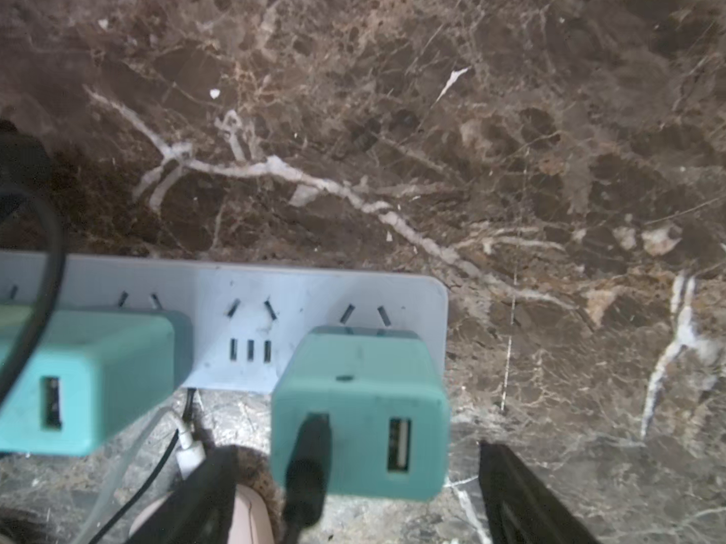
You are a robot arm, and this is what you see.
> Compared with the power strip near [254, 308], which side is the teal charger near [109, 363] on in the image, left or right?
left
> which way vertically in the image should the gripper go to move toward the power strip near [254, 308], down or up?
up
> Would a 6 centimetres advance along the gripper axis move the fingertips beyond the level of the power strip near [254, 308]? True or false?
true
